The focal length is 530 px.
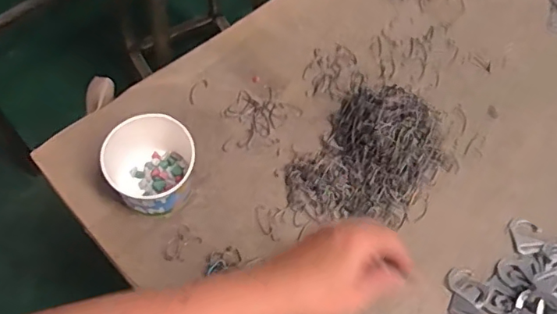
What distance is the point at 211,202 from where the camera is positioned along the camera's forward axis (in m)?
0.600

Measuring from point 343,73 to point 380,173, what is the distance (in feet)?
0.503

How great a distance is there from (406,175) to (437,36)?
0.237 metres

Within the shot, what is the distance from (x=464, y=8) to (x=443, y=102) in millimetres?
173

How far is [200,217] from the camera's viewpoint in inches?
23.17

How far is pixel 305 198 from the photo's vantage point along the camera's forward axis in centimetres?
60.3

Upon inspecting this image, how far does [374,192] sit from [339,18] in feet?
0.864

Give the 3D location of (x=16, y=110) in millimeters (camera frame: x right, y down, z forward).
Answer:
(-834, -148, 1699)

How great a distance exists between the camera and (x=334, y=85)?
2.239 ft

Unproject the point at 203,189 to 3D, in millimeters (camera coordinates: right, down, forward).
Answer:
(-85, 37, 605)

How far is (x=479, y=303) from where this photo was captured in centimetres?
55.8

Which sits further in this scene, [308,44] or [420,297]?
[308,44]

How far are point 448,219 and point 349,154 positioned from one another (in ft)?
0.441

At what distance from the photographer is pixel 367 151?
2.016ft

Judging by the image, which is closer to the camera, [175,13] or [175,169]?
[175,169]

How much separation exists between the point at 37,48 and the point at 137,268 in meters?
1.302

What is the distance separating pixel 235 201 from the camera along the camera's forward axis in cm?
60.3

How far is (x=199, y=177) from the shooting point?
0.610 meters

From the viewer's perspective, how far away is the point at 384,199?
60.9 centimetres

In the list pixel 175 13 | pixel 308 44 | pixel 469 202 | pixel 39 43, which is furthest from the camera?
pixel 39 43

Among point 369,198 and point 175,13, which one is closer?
point 369,198

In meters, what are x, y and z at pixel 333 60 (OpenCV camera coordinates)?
(0.073, -0.127, 0.704)

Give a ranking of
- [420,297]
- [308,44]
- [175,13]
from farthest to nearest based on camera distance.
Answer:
1. [175,13]
2. [308,44]
3. [420,297]
